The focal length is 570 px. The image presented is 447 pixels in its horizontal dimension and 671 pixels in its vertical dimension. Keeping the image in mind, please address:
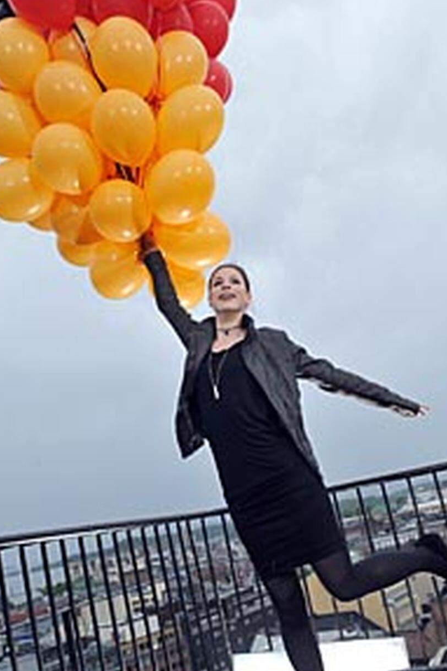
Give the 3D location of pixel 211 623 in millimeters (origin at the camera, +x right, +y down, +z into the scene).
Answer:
(-66, 1522, 3000)

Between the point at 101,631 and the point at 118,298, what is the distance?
1.40m

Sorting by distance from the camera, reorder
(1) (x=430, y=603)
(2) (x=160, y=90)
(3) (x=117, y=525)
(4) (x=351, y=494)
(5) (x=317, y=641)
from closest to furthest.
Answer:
(5) (x=317, y=641) < (2) (x=160, y=90) < (3) (x=117, y=525) < (4) (x=351, y=494) < (1) (x=430, y=603)

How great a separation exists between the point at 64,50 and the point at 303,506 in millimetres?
1718

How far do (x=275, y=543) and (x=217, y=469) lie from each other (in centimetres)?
26

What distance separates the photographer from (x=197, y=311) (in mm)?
2692

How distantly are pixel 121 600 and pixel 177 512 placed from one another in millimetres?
516

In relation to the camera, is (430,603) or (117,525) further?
(430,603)

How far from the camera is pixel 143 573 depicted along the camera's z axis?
2.69 meters

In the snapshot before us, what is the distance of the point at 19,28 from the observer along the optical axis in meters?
1.93

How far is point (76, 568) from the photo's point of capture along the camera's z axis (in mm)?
2235

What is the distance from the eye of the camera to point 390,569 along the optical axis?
1.68m

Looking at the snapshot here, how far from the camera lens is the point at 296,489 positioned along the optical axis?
5.18 feet

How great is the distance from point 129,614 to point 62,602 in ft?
1.40

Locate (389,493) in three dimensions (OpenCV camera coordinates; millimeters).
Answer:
(803, 772, 2839)

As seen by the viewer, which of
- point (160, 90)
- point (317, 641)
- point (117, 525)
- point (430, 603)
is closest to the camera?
point (317, 641)

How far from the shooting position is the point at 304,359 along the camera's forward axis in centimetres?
173

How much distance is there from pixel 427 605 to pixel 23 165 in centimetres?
1846

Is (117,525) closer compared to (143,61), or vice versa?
(143,61)

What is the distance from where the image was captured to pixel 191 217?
6.53 feet

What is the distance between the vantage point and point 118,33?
1886 millimetres

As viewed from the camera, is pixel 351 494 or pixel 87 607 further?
pixel 351 494

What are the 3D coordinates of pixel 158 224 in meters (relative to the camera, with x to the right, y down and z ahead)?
(-0.23, -0.39, 2.01)
